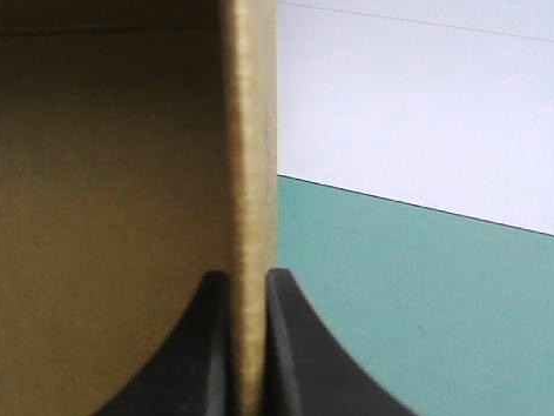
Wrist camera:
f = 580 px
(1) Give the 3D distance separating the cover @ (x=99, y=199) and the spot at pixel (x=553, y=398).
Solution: 45.5 cm
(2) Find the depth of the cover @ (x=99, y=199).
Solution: 19.0 cm
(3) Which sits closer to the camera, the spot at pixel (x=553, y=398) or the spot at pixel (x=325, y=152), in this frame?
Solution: the spot at pixel (x=553, y=398)
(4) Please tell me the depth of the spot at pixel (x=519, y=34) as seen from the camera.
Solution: 86.5 cm
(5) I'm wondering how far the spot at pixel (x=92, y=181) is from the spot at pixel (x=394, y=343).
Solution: 39.7 cm
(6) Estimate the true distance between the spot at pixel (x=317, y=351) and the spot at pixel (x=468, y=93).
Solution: 74.1 cm
